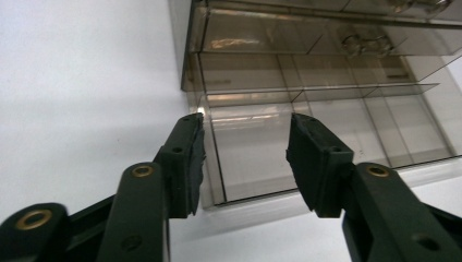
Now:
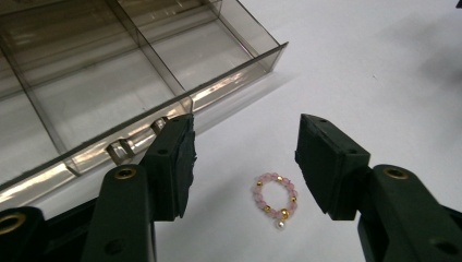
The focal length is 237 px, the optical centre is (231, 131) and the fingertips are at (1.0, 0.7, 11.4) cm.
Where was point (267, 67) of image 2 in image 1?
[453, 151]
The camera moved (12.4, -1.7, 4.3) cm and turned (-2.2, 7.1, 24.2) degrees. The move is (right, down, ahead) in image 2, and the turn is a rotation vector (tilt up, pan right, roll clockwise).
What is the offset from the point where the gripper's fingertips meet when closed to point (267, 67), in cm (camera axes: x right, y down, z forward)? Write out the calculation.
Match in image 1: (453, 151)
Lens distortion: small
Corrected for the turn = (453, 151) rotated by (2.2, -7.1, -24.2) degrees = (393, 62)
Shift in x = 393 - 267 = 126 px
Pixels from centre = 393 - 231 = 162 px
Depth = (focal length * move right - pixels from centre * move ahead) / shift = (237 * 12.4 - 162 * 4.3) / 126 = (2938.8 - 696.6) / 126 = 2242.2 / 126 = 17.8 cm
Right of the camera = (x - centre x) * depth / focal length = (267 - 231) * 17.8 / 237 = 2.7 cm
Down from the camera = (y - centre y) * depth / focal length = (67 - 131) * 17.8 / 237 = -4.8 cm
From the fingertips = (right, down, depth) - fingertips = (2.7, -4.8, 17.8) - (1.0, 0.7, 11.4) = (1.7, -5.5, 6.4) cm
Is that point where the fingertips would close? no
